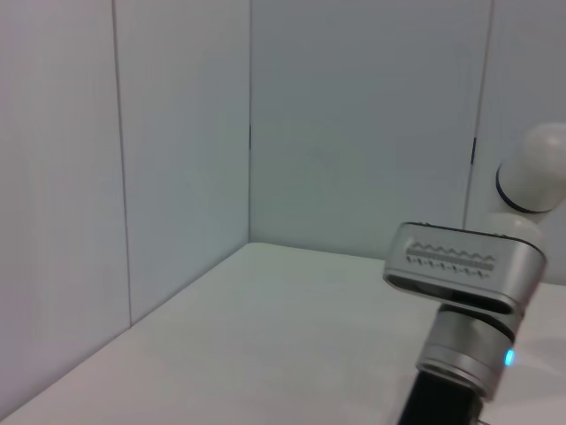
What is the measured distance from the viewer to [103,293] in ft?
2.100

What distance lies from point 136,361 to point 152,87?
0.335 metres

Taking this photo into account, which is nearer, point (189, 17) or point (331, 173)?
point (189, 17)

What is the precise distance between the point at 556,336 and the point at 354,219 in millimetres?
373

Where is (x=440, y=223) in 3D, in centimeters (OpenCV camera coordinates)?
(27.9, 1.5, 92.4)

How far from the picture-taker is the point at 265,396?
57.1 centimetres

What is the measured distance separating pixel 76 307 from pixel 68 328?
23 mm

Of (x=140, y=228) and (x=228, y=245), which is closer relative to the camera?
(x=140, y=228)

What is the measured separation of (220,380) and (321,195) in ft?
1.515

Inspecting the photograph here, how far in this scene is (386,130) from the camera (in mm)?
908

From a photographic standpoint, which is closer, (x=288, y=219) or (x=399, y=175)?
(x=399, y=175)

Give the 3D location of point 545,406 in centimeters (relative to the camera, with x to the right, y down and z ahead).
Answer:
(28.3, 20.3, 57.3)

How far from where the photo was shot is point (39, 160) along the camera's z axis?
523mm

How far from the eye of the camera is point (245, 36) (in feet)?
3.023

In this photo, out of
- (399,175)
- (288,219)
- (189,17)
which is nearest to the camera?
(189,17)

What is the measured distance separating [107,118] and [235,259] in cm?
40.8

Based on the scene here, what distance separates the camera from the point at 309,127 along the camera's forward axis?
3.121ft

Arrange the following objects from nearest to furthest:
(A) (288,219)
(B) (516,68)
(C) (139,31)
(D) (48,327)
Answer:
(D) (48,327)
(C) (139,31)
(B) (516,68)
(A) (288,219)

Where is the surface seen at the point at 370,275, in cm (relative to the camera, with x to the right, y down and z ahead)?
(15.7, 10.2, 90.6)

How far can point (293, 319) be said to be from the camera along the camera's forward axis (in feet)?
2.435

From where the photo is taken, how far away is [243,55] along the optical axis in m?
0.921

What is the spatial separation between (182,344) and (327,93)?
19.45 inches

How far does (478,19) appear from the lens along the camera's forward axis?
0.819 meters
